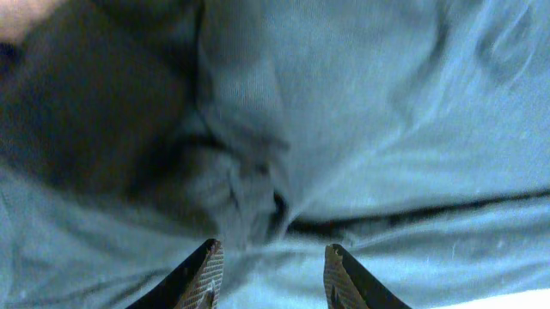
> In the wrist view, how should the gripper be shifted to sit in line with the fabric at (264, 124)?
0.5 cm to the left and 2.2 cm up.
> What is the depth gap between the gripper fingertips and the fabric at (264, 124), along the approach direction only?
6.8 cm.
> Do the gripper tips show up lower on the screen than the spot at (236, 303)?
No.
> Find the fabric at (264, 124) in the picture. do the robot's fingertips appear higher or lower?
Lower.
